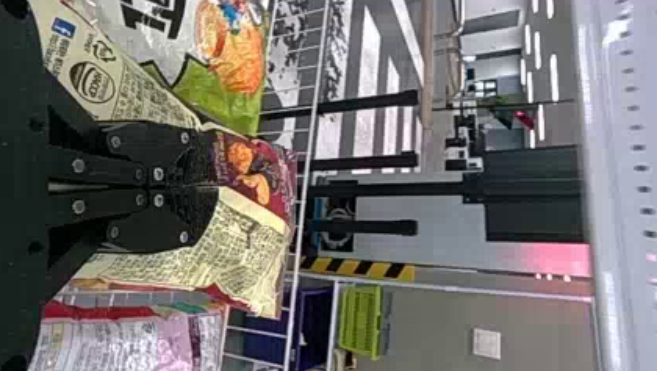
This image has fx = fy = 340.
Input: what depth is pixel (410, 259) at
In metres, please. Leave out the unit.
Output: 1.956
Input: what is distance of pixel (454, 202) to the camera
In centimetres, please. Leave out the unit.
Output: 192.8
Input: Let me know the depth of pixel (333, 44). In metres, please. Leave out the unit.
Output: 2.781
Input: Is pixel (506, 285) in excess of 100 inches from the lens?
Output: no
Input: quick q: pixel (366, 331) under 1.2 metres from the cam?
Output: no
